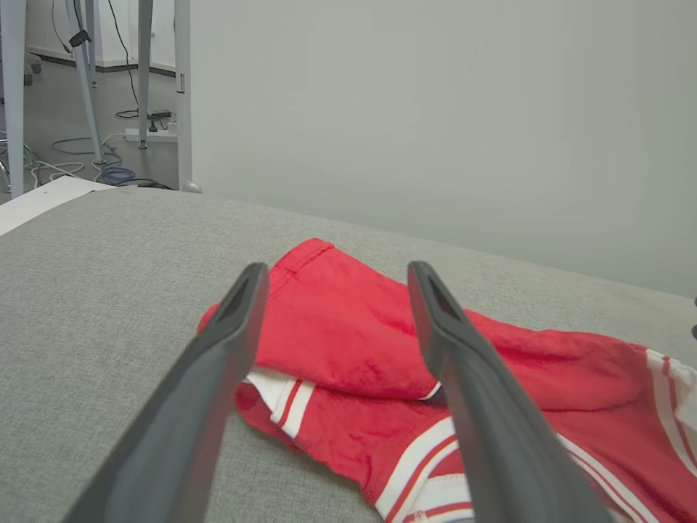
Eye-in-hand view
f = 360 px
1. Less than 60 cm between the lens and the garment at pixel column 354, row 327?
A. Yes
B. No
A
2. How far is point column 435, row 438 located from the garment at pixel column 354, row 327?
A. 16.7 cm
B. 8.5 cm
B
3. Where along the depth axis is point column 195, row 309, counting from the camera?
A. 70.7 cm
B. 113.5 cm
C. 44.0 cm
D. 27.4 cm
D
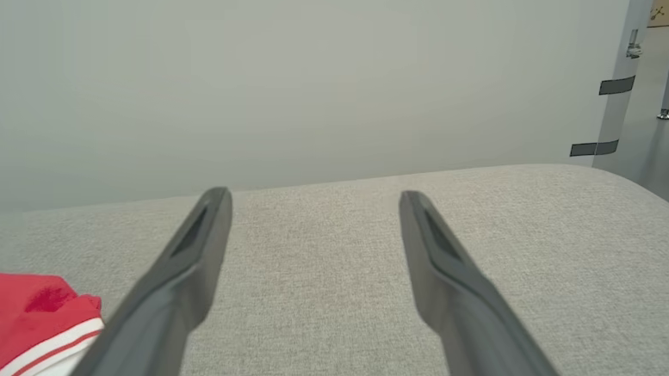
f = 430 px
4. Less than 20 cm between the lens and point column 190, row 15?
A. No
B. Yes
A
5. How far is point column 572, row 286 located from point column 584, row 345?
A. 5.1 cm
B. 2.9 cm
A
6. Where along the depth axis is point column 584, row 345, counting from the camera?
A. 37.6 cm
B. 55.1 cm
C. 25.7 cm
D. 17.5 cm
C
